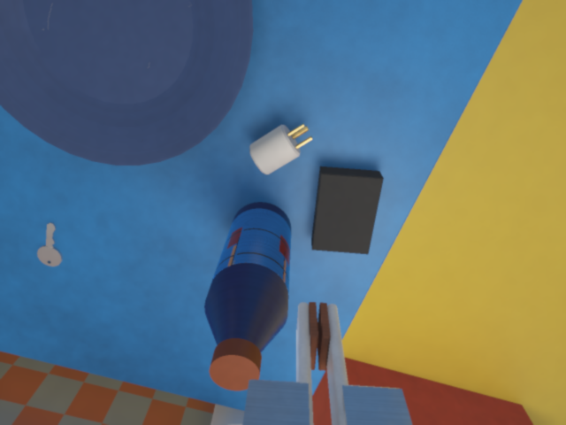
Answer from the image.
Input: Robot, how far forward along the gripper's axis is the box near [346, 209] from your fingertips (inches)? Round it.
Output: About 9 inches.
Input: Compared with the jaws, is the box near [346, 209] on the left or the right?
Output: Right, I think.
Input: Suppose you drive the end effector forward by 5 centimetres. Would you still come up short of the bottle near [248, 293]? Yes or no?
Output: yes
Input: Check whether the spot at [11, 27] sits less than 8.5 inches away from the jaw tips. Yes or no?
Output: no
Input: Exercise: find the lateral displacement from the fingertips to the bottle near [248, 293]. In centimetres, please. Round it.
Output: My estimate is 4 centimetres to the left.
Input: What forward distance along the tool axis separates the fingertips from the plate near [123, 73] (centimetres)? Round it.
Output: 24 centimetres forward.
